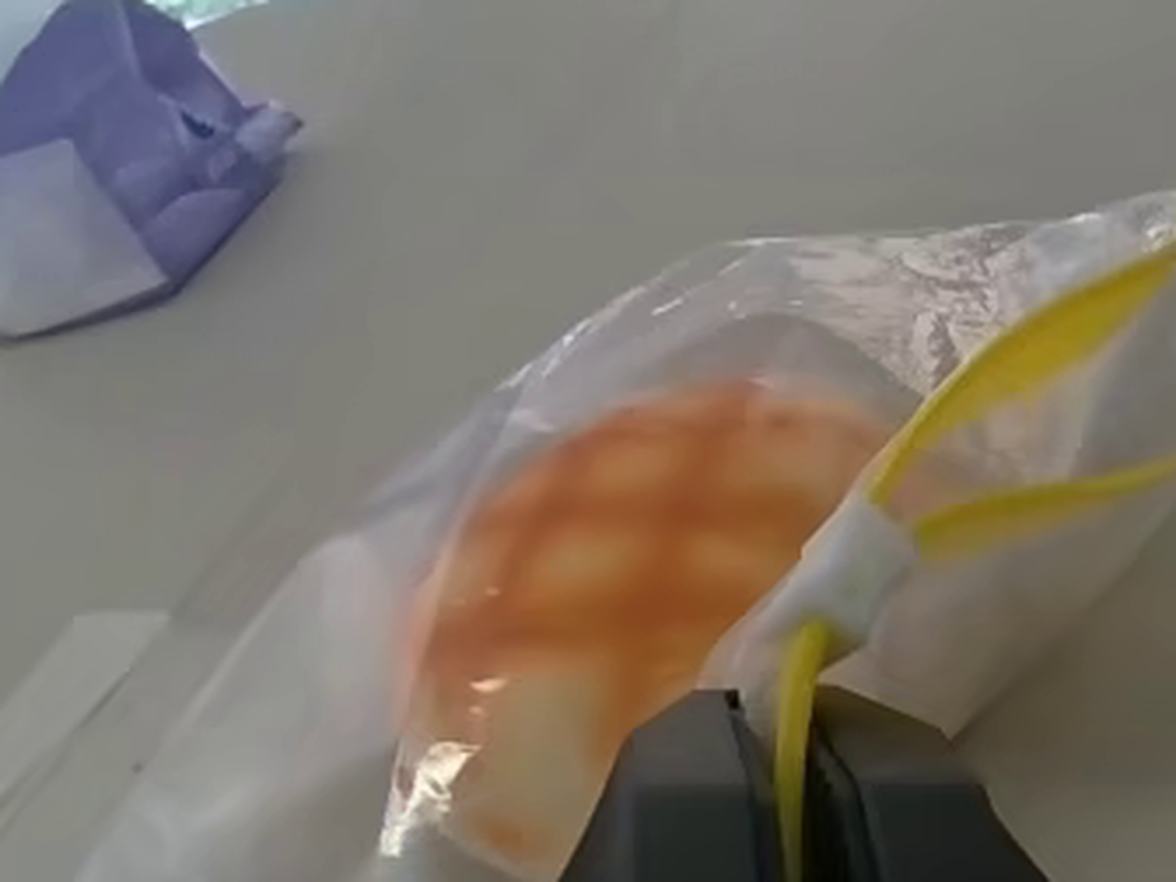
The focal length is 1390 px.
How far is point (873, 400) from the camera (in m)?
0.197
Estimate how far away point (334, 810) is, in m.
0.226
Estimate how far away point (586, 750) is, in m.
0.182
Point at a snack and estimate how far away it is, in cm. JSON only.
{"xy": [638, 565], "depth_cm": 18.6}
